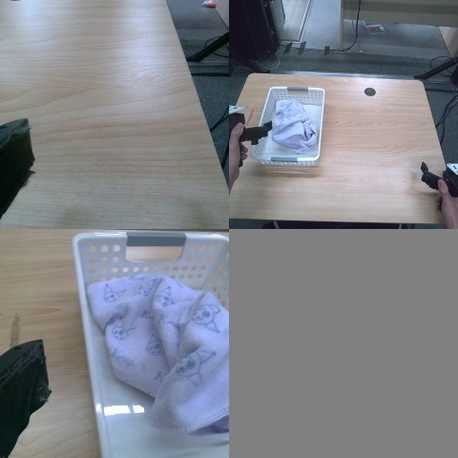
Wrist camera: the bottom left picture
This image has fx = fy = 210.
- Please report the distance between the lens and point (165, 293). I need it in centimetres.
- 21.4 cm
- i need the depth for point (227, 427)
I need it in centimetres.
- 18.3 cm
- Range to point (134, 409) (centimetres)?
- 21.8 cm
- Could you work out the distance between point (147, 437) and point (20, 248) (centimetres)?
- 34.1 cm
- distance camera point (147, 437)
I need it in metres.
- 0.204 m
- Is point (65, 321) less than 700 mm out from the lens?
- yes
